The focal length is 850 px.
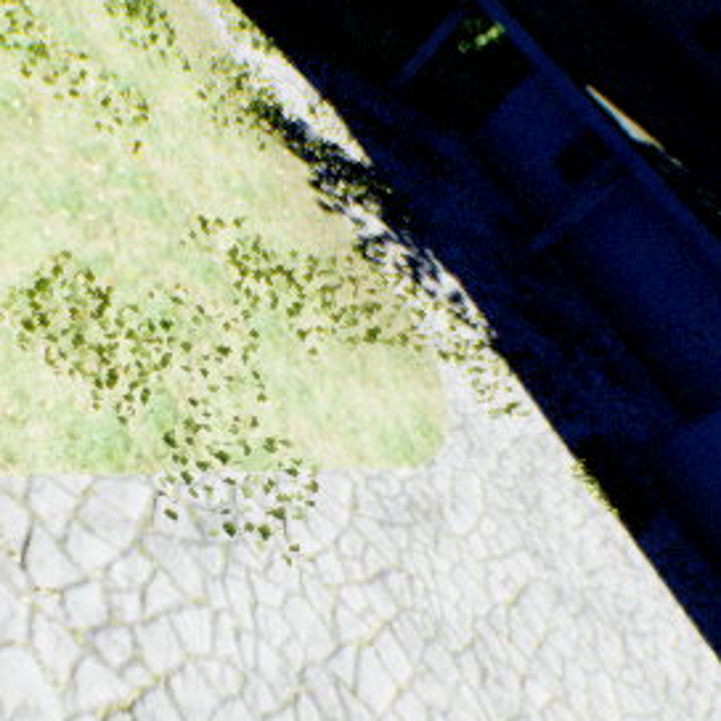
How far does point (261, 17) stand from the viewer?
17.3 metres

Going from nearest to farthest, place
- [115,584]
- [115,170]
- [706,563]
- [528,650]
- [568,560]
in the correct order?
1. [115,584]
2. [528,650]
3. [115,170]
4. [568,560]
5. [706,563]

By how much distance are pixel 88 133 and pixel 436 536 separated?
5624 millimetres

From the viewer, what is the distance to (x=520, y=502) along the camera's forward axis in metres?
10.5

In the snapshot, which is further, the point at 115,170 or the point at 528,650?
the point at 115,170

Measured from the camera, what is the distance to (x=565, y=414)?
1384 cm

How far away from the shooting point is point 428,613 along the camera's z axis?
297 inches

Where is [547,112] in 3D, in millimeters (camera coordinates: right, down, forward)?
(4170, -5733, 22214)

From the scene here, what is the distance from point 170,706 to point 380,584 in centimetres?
278

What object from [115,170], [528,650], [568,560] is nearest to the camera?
[528,650]

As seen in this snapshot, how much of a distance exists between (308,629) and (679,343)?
51.0 ft

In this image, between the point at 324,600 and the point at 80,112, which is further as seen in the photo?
the point at 80,112

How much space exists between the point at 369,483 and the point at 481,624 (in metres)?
1.66

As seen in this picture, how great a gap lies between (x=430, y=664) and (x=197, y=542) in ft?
7.80

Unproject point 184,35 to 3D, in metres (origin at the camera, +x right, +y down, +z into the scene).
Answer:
(-2.82, -4.95, 13.46)

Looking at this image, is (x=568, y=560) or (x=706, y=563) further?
(x=706, y=563)

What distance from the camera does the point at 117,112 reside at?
9.89 m

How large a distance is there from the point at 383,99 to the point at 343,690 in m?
15.4

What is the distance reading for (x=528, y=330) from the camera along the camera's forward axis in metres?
15.5

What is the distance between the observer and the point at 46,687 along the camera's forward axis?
14.3ft

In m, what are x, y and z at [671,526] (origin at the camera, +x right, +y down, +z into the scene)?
(4.56, 2.60, 13.74)

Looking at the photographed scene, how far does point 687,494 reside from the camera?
1463 cm

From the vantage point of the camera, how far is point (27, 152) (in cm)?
801
